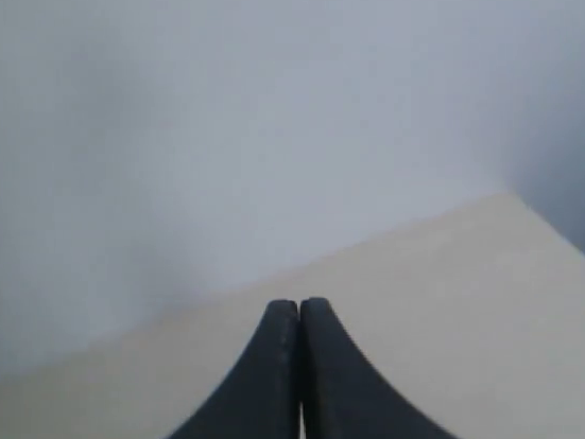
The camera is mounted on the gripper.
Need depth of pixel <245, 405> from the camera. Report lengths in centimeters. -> 7.7 centimeters
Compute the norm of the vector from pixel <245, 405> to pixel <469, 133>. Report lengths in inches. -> 32.3 inches
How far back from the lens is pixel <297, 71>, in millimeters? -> 745 millimeters
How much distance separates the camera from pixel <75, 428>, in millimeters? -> 791 millimeters
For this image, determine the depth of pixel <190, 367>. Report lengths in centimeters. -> 81.5 centimeters
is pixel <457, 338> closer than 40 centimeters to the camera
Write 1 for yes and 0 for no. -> 0
